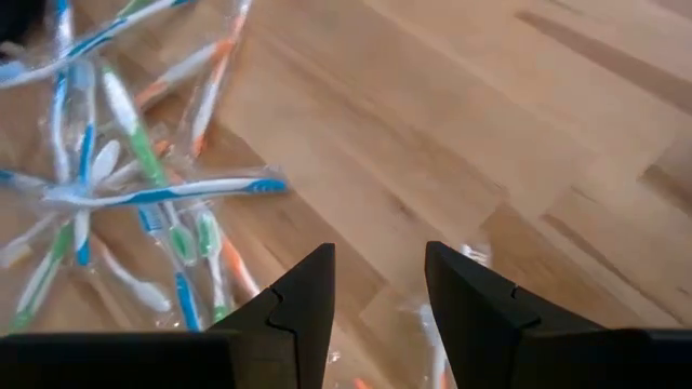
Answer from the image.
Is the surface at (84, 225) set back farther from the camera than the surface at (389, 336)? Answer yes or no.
Yes
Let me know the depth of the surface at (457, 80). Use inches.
8.8 inches
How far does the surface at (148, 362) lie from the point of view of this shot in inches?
1.4 inches
